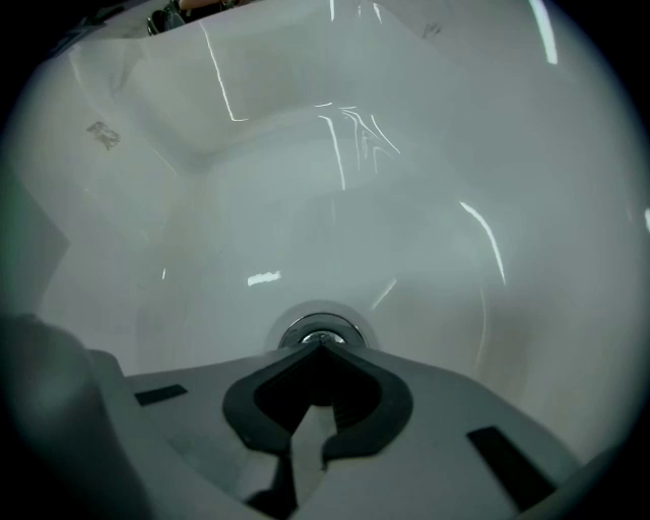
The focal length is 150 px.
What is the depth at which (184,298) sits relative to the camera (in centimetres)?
17.6

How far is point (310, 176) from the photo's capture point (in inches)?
8.03

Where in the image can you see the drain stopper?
(320,328)

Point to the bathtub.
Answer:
[437, 194]
